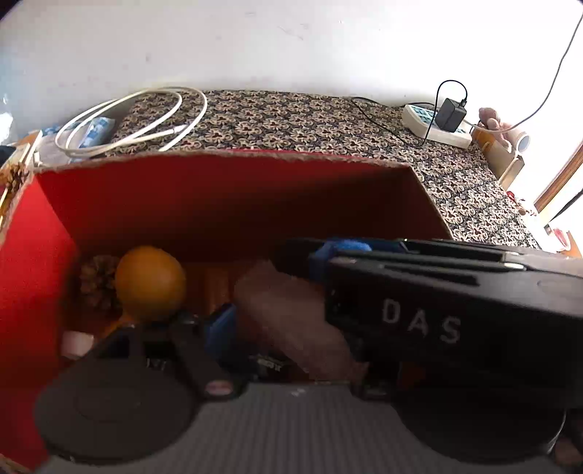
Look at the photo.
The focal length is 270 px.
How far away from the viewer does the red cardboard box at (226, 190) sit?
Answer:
It's 0.181 meters away.
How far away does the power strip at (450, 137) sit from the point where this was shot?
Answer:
0.487 meters from the camera.
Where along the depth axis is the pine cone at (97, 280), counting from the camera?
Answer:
Roughly 0.172 meters.
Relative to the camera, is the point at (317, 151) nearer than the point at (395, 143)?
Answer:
yes
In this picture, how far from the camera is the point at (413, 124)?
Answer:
Approximately 0.487 meters.
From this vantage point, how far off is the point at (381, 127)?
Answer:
0.479 meters, roughly.
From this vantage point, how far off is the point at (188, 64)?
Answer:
0.407 meters, roughly.
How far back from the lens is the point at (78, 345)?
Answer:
Roughly 0.139 meters from the viewpoint.
